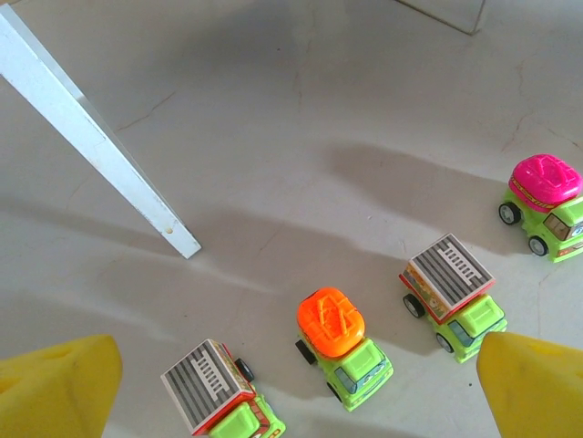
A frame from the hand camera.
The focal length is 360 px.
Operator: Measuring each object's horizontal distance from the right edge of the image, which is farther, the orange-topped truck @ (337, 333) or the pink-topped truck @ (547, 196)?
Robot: the orange-topped truck
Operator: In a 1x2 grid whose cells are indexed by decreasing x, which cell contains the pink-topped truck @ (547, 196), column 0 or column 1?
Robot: column 0
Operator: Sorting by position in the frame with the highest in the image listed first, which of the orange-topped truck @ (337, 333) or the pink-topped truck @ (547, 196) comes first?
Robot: the pink-topped truck
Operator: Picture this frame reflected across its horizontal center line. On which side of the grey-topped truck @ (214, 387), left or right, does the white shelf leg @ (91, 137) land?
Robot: left
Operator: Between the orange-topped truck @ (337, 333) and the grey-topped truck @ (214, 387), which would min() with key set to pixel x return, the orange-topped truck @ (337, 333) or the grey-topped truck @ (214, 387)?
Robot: the grey-topped truck
